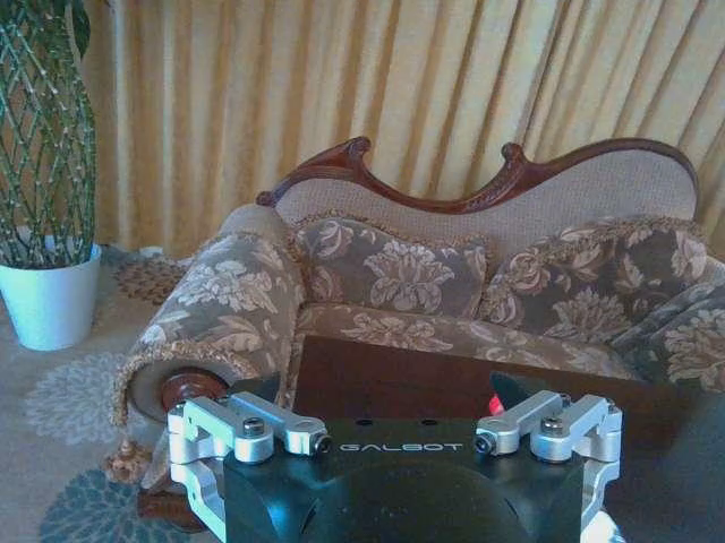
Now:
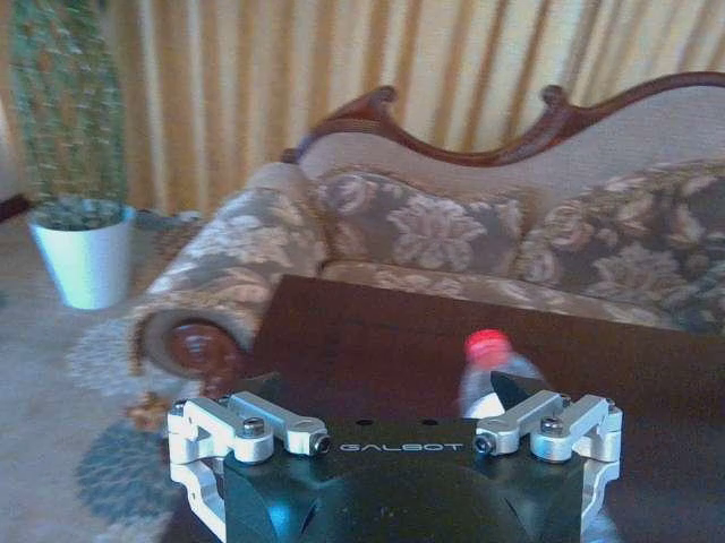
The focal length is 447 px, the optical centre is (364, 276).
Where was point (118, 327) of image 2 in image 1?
[79, 369]
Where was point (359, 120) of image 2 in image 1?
[334, 167]
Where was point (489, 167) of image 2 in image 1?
[455, 215]
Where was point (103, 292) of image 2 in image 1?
[63, 332]
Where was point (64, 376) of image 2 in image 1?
[21, 423]
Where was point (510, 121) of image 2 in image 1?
[471, 172]
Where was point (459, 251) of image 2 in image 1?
[430, 294]
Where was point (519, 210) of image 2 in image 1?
[484, 256]
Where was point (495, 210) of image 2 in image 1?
[462, 256]
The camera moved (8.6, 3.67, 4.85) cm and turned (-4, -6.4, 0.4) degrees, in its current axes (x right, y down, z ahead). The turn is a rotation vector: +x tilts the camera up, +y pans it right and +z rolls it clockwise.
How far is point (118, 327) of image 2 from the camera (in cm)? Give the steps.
Same point in image 1: (79, 369)
Lens distortion: small
Corrected for the turn = (79, 369) rotated by (4, 6.4, -0.4) degrees = (148, 334)
Parallax in x = 148 - 118 = 30 px
Pixels from centre = 148 - 364 = -216 px
Depth = (focal length * move right - pixels from centre * move ahead) / parallax = (447 * 8.6 - (-216) * 4.85) / 30 = (3844.2 - (-1047.6)) / 30 = 4891.8 / 30 = 163.1 cm
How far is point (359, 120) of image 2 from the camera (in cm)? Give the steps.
Same point in image 1: (334, 167)
Lens distortion: small
Corrected for the turn = (334, 167) rotated by (4, 6.4, -0.4) degrees = (383, 133)
Parallax in x = 383 - 359 = 24 px
Pixels from centre = 383 - 364 = 19 px
Depth = (focal length * move right - pixels from centre * move ahead) / parallax = (447 * 8.6 - 19 * 4.85) / 24 = (3844.2 - 92.15) / 24 = 3752.05 / 24 = 156.3 cm
